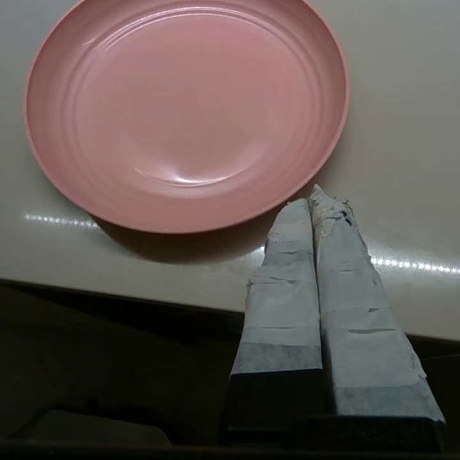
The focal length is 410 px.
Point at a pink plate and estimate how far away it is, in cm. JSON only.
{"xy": [186, 104], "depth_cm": 27.1}
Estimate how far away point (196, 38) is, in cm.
28.6
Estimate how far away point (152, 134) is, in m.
0.263
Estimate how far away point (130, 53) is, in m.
0.280
